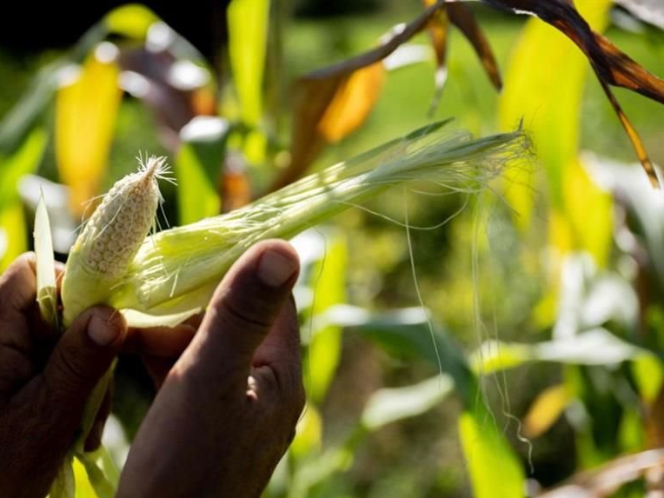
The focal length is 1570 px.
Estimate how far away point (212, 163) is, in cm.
114.4
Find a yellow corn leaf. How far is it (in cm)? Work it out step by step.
Pixel: (87, 124)
Edge pixels: (73, 211), (102, 43)
Apparent span = sqrt((102 - 73)**2 + (211 - 43)**2) = 170 px
Actual span ~ 16.0 cm
Depth = focal length * actual span / apparent span = 1570 * 16.0 / 170 = 147.8 cm
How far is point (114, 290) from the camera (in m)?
0.793
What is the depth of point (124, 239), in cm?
76.4
